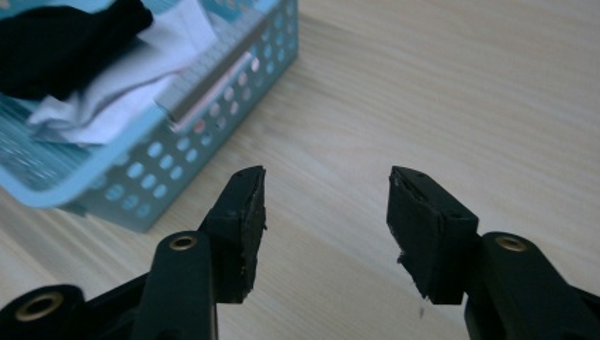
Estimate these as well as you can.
Depth estimate for the white cloth @ (133, 78), please.
about 9.2 inches

Say which is nearer to the lens: the basket @ (133, 176) or the point at (98, 97).
the basket @ (133, 176)

Where along the depth axis is the black cloth @ (64, 43), counting from the camera?
about 9.5 inches

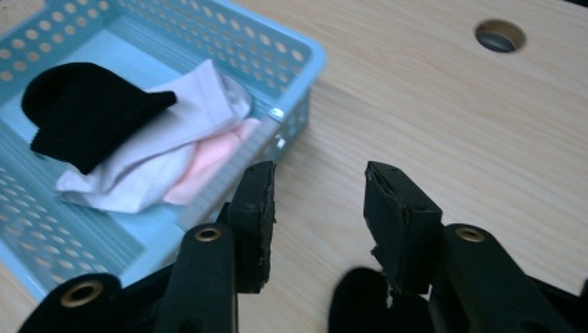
Depth estimate for the black sock @ (85, 113), please.
about 10.0 inches

Say which is nearer to the lens: the point at (107, 287) or the point at (438, 140).
the point at (107, 287)

Where along the depth axis is the point at (196, 206), counting from the camera?
about 6.3 inches

